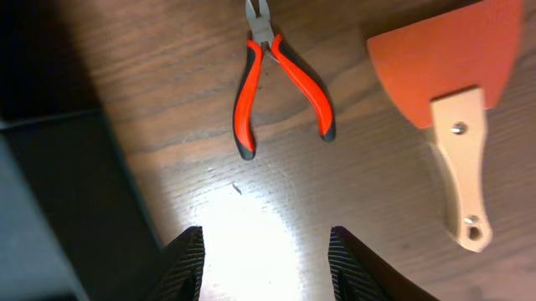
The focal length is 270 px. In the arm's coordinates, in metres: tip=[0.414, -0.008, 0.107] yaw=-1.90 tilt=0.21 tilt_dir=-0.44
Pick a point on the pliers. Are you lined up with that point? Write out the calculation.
Pliers: pixel (266, 40)
Where the gripper would land: (262, 162)
Offset right in the picture ≈ 0.002 m
Offset up in the picture ≈ 0.087 m
Picture right, in the arm's axes = (cos(yaw), sin(yaw)) = (cos(-1.90), sin(-1.90)) = (-0.323, -0.946)
Picture up, in the arm's axes = (-sin(yaw), cos(yaw)) = (0.946, -0.323)
Move = offset right × picture right + offset up × picture up = 0.002 × (-0.323, -0.946) + 0.087 × (0.946, -0.323) = (0.082, -0.030) m
New position = tip + move = (0.414, -0.008) + (0.082, -0.030) = (0.496, -0.038) m
Length of the move = √(0.082² + (-0.030)²) = 0.087 m
Lined up (within 0.02 m)? 0.087 ≥ 0.02, so no
